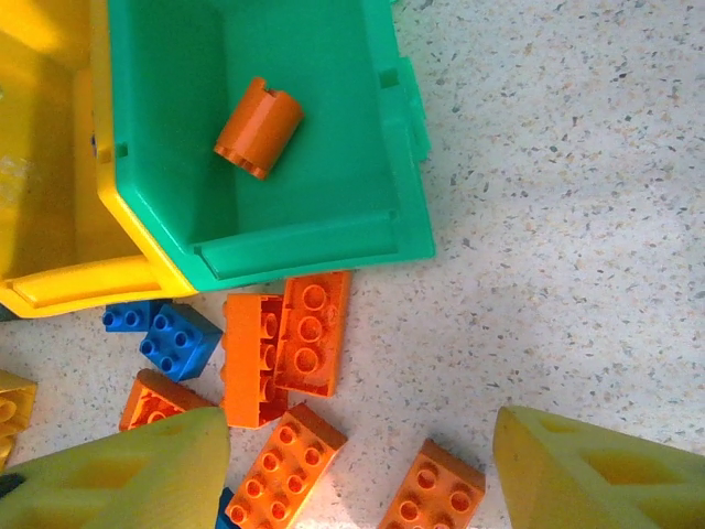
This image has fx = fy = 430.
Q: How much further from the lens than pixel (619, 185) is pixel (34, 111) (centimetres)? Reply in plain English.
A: Pixel (34, 111) sits deeper in the scene than pixel (619, 185), by 7 cm.
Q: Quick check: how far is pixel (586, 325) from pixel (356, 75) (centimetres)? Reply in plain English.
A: Measured in 3D, the distance from pixel (586, 325) to pixel (356, 75) is 17 cm.
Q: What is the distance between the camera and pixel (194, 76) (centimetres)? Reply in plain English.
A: From the look of it, pixel (194, 76) is 22 cm from the camera.
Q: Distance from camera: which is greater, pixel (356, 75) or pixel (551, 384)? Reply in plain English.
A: When pixel (356, 75) and pixel (551, 384) are compared by camera distance, the farther is pixel (356, 75).
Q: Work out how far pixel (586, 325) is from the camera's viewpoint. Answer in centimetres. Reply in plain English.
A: Measured from the camera, pixel (586, 325) is 19 cm away.
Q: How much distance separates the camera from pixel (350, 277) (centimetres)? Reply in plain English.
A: The camera's distance to pixel (350, 277) comes out to 22 cm.
